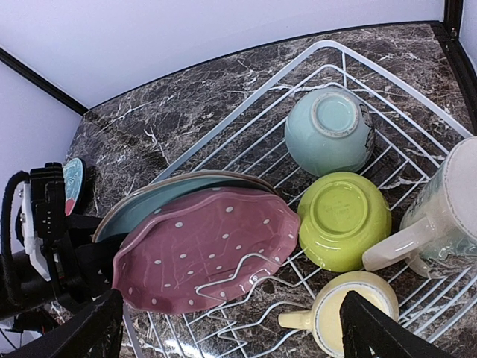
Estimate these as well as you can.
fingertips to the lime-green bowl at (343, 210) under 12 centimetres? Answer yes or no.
no
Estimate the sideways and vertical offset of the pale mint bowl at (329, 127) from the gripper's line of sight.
right by 10.1 centimetres; up by 2.8 centimetres
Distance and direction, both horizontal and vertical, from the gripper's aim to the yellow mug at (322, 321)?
right by 6.3 centimetres; down by 6.7 centimetres
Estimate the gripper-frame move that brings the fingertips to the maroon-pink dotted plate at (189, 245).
left by 3.7 centimetres; down by 5.6 centimetres; forward by 10.7 centimetres
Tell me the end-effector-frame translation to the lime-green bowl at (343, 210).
right by 10.8 centimetres; down by 3.9 centimetres; forward by 13.3 centimetres
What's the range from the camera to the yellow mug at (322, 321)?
15.2 centimetres
